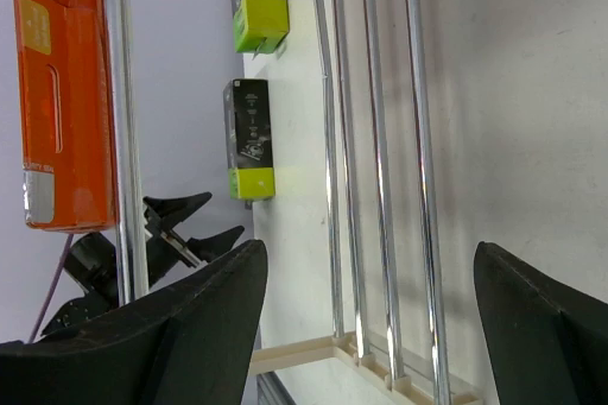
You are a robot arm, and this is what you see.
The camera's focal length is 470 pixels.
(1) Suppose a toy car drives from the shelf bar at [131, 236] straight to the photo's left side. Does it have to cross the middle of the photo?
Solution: No
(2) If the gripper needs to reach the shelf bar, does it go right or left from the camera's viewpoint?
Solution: Left
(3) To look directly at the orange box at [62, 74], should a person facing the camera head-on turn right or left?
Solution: Right
